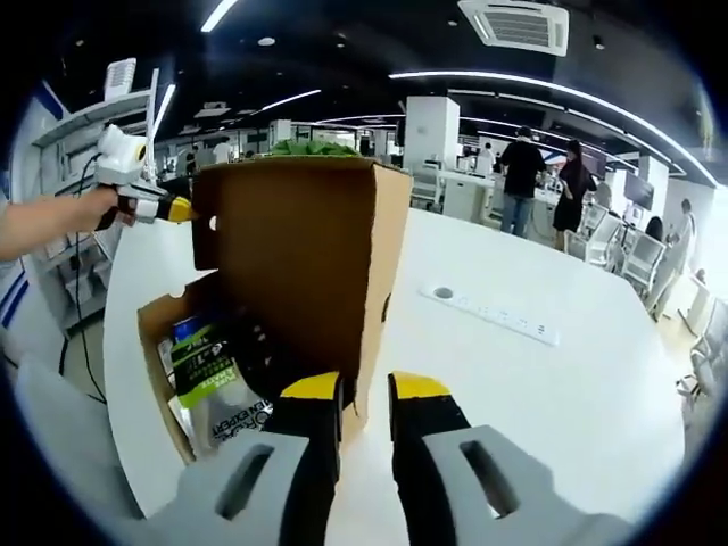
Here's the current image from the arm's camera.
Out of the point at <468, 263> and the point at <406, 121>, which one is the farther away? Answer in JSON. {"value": "point at <406, 121>"}
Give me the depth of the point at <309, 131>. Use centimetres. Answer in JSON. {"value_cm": 561.2}
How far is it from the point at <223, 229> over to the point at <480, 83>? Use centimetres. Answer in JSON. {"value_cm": 522.3}
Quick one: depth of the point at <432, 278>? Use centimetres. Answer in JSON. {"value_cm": 50.3}
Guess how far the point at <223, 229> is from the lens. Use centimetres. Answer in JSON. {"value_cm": 27.9}
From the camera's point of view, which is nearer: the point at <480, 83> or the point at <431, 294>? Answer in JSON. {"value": "point at <431, 294>"}
